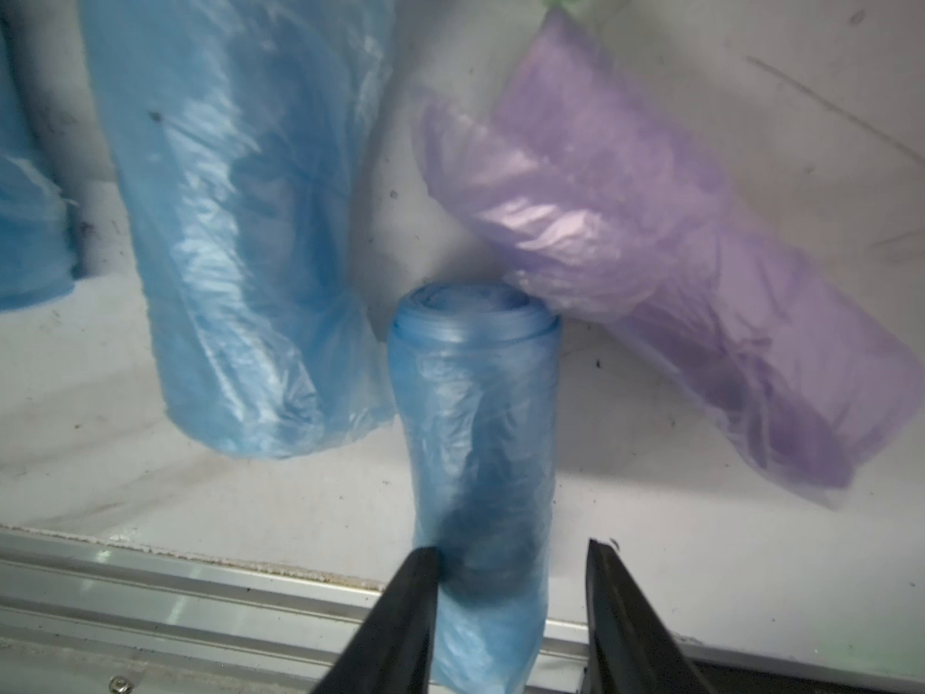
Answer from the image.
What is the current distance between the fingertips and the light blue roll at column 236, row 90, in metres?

0.105 metres

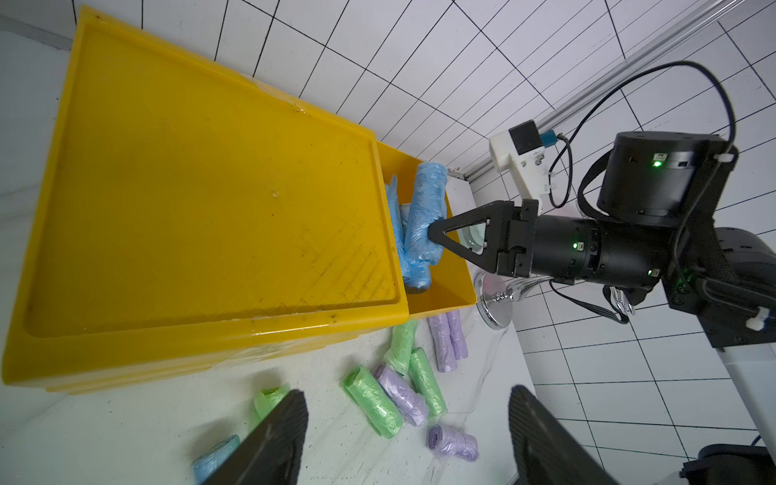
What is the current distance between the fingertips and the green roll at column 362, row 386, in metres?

0.327 metres

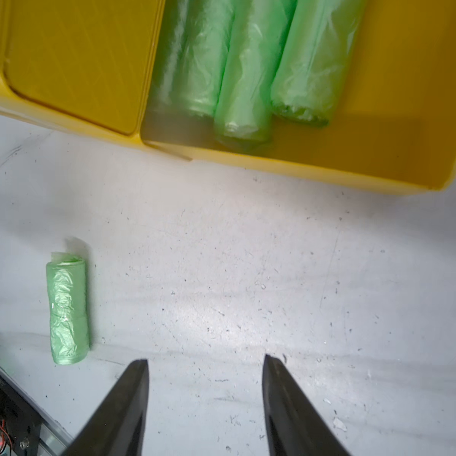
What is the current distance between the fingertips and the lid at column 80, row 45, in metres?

0.139 metres

